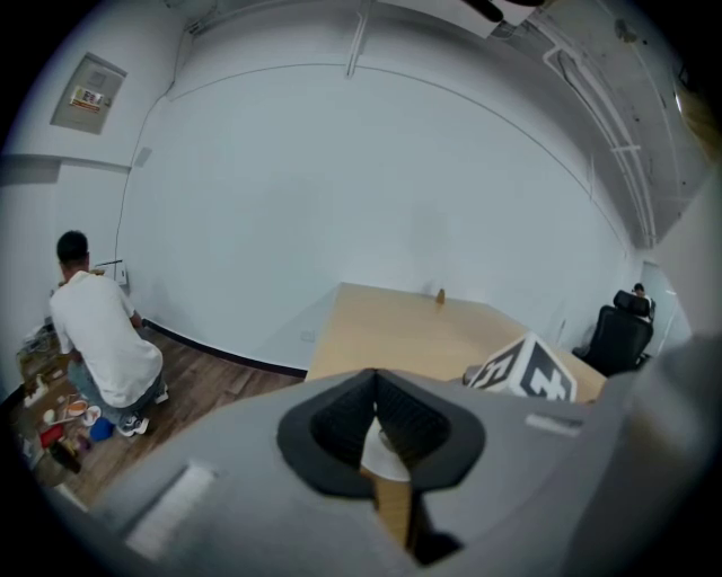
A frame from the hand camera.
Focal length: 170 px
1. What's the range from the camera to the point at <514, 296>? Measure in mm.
991mm
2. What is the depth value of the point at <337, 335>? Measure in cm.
42.4cm
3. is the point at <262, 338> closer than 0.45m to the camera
no
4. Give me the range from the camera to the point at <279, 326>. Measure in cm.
92.9cm
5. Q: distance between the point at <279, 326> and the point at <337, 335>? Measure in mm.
675mm
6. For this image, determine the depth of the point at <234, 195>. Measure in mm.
707mm
